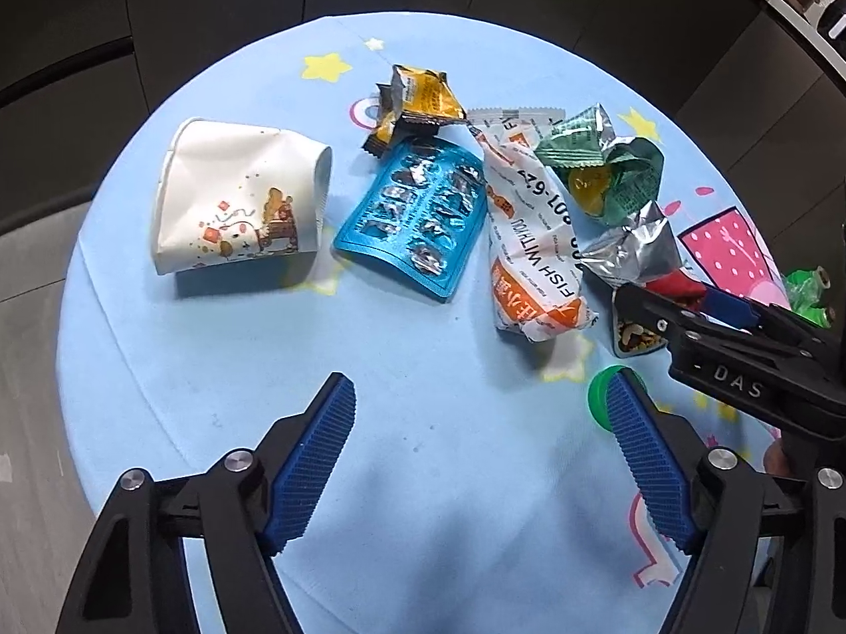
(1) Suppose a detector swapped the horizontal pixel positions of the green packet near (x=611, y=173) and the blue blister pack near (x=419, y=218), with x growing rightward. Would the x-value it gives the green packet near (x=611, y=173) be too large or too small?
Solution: too small
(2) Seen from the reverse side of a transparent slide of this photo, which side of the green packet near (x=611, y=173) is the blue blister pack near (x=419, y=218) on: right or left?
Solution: right
